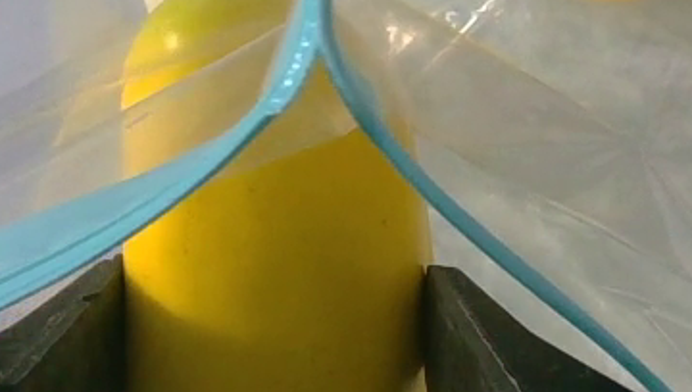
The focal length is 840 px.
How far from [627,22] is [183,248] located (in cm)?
19.6

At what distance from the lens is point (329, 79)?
0.127 meters

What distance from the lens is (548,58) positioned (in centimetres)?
30.9

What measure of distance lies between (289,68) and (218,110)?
1.3cm

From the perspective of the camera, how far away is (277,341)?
125 mm

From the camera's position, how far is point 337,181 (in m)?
0.127

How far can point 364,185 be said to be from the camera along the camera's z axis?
12.9 centimetres

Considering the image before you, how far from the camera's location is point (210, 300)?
124 mm

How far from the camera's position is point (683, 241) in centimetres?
27.5

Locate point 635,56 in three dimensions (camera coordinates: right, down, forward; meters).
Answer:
(0.093, -0.045, 0.272)

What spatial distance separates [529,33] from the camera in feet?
1.021

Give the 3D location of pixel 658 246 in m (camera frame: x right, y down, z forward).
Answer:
(0.104, 0.017, 0.282)

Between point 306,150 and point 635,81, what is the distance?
18.3cm

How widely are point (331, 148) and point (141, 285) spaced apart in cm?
3.6

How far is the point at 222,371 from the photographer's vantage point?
4.93 inches

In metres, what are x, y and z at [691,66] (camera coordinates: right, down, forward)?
(0.104, -0.039, 0.255)
